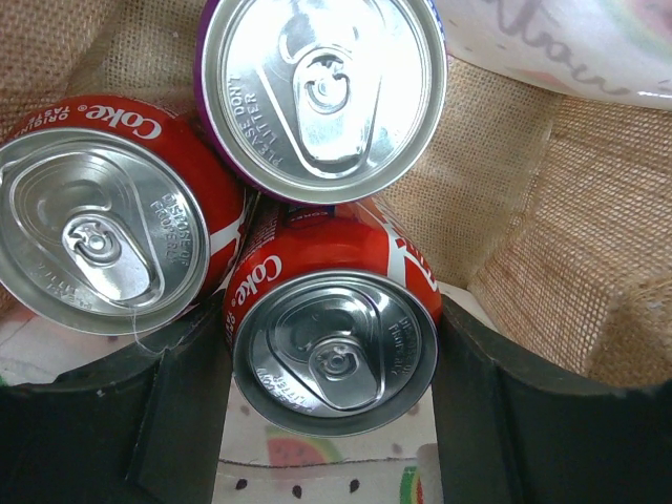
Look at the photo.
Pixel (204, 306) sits 121 mm from the camera.
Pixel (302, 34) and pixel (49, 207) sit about 70 mm from each other.
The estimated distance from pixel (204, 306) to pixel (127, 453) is 58 mm.
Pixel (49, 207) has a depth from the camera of 94 mm.
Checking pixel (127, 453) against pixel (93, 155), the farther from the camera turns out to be pixel (93, 155).
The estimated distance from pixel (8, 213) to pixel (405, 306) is 96 mm.
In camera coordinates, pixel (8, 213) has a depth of 93 mm.
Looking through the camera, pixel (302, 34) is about 88 mm away.
